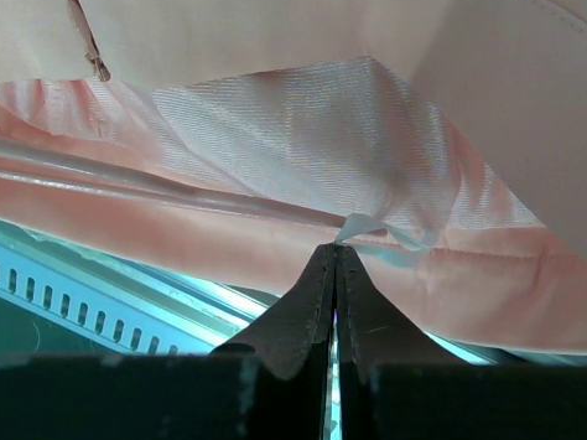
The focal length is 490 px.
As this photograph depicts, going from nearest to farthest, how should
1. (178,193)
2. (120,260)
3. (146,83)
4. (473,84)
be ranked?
(473,84) → (146,83) → (178,193) → (120,260)

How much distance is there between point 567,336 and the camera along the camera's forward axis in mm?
160

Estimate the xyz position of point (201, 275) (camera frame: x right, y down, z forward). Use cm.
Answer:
(-4.0, 2.4, 21.5)

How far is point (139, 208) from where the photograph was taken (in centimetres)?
21.1

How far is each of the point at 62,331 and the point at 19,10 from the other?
0.20 metres

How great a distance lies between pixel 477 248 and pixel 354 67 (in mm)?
89

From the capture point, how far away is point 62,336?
29.8 cm

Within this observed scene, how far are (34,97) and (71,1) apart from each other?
0.07 metres

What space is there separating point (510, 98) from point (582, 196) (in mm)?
31

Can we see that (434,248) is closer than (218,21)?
No

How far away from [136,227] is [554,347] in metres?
0.17

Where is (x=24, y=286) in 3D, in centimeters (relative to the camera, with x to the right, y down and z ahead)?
(-15.4, 3.9, 28.9)

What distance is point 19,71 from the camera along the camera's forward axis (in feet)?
0.53

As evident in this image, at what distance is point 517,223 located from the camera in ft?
0.61

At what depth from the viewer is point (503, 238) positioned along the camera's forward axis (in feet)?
0.62

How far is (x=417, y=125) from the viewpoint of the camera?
168mm

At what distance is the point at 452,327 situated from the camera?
0.20 m

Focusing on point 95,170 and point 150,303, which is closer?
point 95,170

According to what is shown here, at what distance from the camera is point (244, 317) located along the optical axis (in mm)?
256

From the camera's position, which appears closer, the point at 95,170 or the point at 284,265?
the point at 95,170

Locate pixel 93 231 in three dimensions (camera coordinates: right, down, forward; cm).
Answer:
(-8.4, 0.5, 21.2)

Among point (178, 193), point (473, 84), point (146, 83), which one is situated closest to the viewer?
point (473, 84)

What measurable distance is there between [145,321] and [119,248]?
0.258 ft
